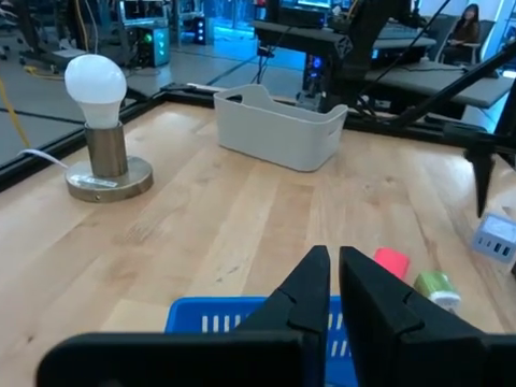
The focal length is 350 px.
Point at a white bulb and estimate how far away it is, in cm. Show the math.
Pixel: (94, 75)
Endpoints: (77, 102), (123, 75)
Span in the image = sqrt((123 - 77)**2 + (102 - 75)**2) = 53 px
True span ~ 5.5 cm
Distance = focal length * true span / span in the image = 350 * 5.5 / 53 = 36.3 cm
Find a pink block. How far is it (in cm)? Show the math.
Pixel: (389, 258)
Endpoints: (378, 250), (406, 269)
Span in the image = sqrt((406 - 378)**2 + (269 - 250)**2) = 34 px
True span ~ 3.1 cm
Distance = focal length * true span / span in the image = 350 * 3.1 / 34 = 31.9 cm
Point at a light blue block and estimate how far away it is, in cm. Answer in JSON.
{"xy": [499, 231], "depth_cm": 40.3}
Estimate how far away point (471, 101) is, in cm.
85.4
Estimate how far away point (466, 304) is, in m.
0.332
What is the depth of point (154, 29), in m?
4.381
